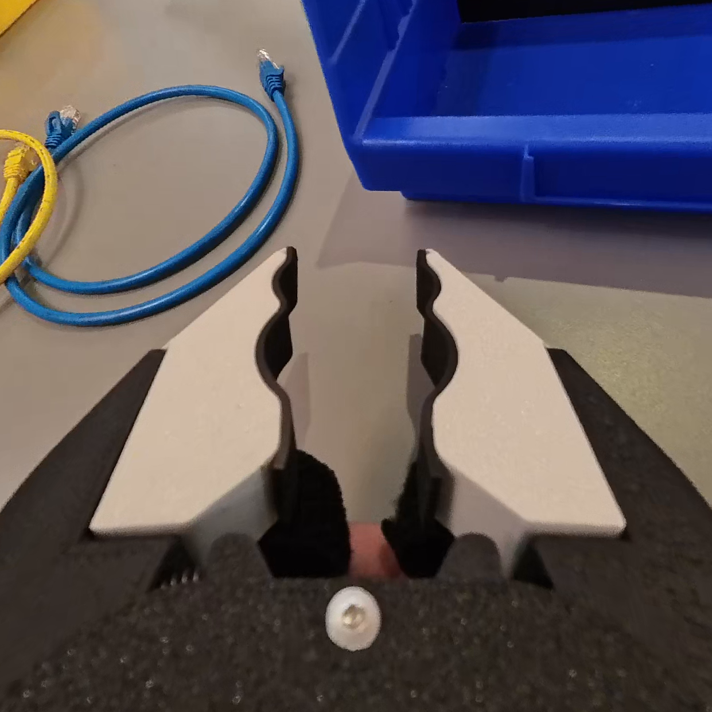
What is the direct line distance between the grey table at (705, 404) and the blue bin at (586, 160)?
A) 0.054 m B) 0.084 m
B)
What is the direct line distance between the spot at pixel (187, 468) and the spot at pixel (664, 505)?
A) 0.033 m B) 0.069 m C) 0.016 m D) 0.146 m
B)
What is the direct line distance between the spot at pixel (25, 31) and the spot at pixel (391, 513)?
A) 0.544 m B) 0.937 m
A)
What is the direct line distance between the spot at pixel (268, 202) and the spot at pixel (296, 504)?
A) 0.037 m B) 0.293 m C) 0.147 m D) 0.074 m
C)
